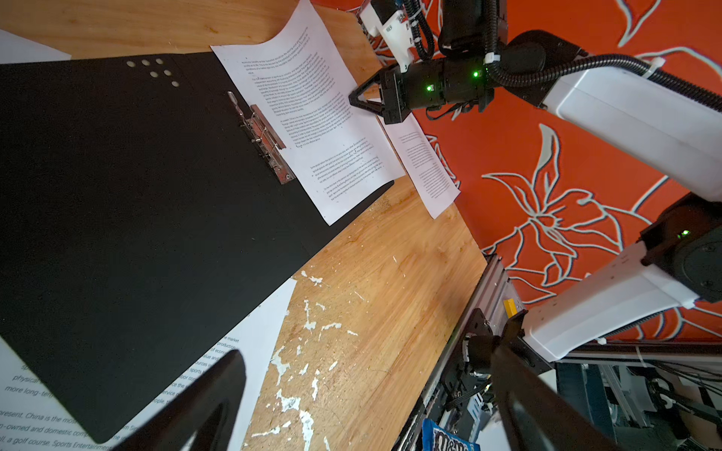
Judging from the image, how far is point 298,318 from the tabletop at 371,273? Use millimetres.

140 mm

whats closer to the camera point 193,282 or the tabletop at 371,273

point 193,282

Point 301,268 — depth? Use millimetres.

346 mm

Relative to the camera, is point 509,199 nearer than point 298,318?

no

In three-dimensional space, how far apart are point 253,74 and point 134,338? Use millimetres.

353 mm

